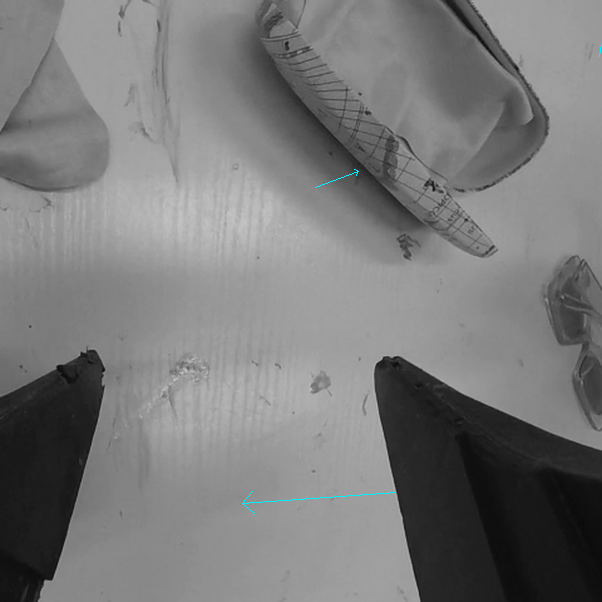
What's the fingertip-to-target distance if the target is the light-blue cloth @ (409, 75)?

7.2in

